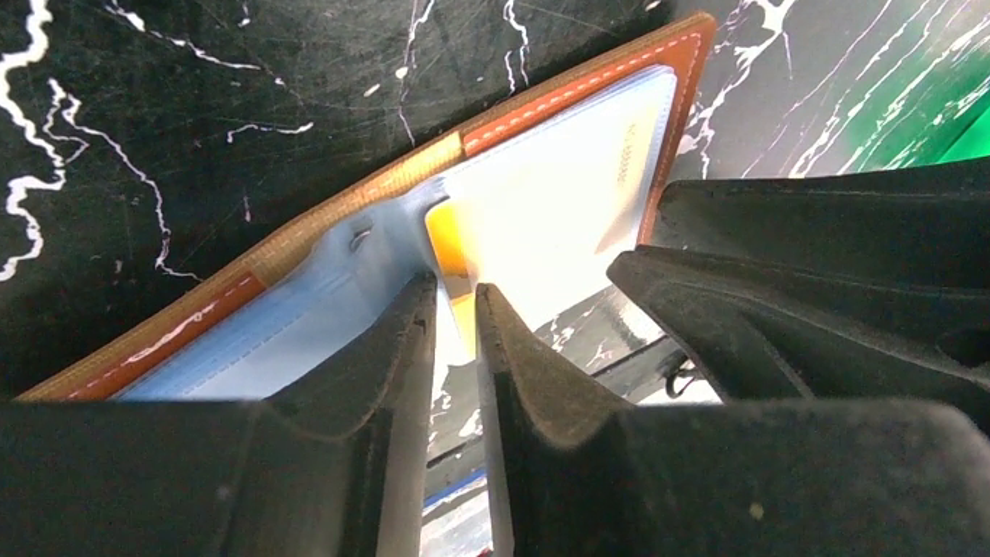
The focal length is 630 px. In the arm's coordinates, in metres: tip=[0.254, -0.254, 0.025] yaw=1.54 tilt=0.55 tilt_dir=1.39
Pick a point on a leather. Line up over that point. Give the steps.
Leather: pixel (674, 48)
Spot straight below the gripper: (450, 288)
Offset right in the image ≈ 0.054 m
Offset up in the image ≈ 0.049 m
Image right, in the arm's axes = (cos(yaw), sin(yaw)) = (cos(1.54), sin(1.54)) = (0.031, 1.000)
Image up, in the arm's axes = (-sin(yaw), cos(yaw)) = (-1.000, 0.031)
Move = offset right × image right + offset up × image up = 0.054 × (0.031, 1.000) + 0.049 × (-1.000, 0.031) = (-0.047, 0.056) m
Target = tip + move = (0.254, -0.254) + (-0.047, 0.056) = (0.207, -0.198) m
Distance to move = √((-0.047)² + 0.056²) = 0.073 m
Lined up before the move (within 0.02 m)? 0.073 ≥ 0.02, so no
